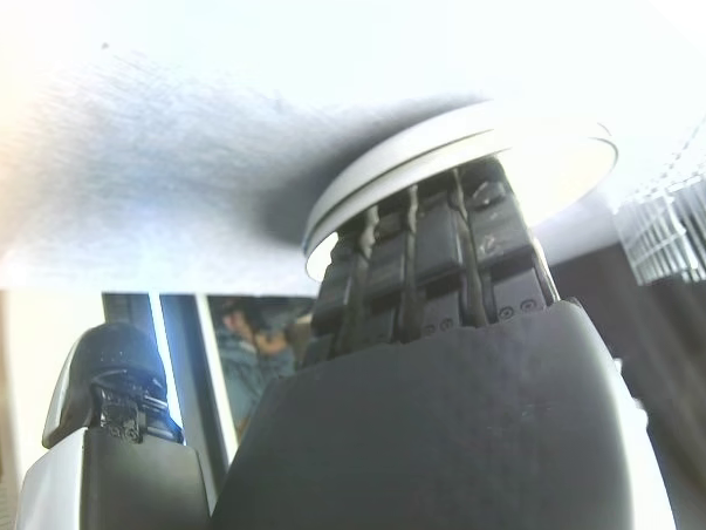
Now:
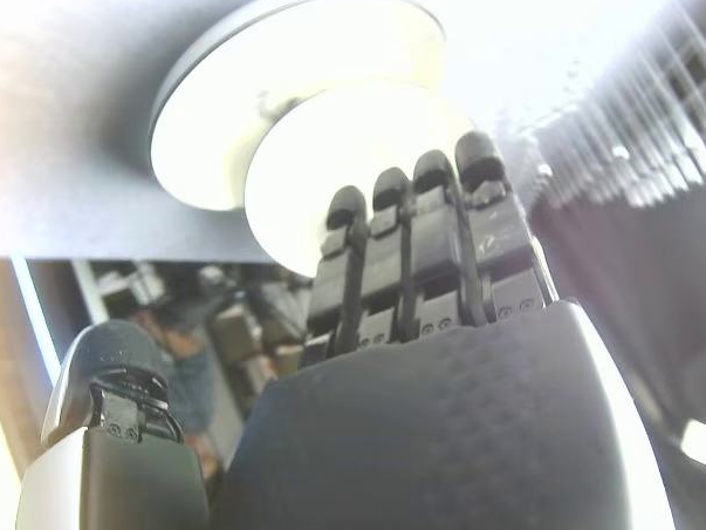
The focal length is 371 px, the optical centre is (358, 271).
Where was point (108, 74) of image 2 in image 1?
[285, 169]
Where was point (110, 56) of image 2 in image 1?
[291, 157]
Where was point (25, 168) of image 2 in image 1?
[196, 233]
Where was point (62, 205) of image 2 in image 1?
[214, 257]
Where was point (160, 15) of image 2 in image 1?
[344, 128]
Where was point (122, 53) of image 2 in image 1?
[301, 155]
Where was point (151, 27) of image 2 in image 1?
[333, 136]
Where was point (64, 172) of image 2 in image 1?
[225, 236]
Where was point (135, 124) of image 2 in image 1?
[293, 204]
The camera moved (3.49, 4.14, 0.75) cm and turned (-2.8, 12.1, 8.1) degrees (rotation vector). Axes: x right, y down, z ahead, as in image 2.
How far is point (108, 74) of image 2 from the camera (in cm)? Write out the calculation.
Match in image 1: (285, 169)
Lens distortion: too large to triangulate
Depth by eye ≈ 17.4 cm
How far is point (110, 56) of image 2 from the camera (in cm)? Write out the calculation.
Match in image 1: (291, 157)
Lens distortion: too large to triangulate
Depth by eye ≈ 16.6 cm
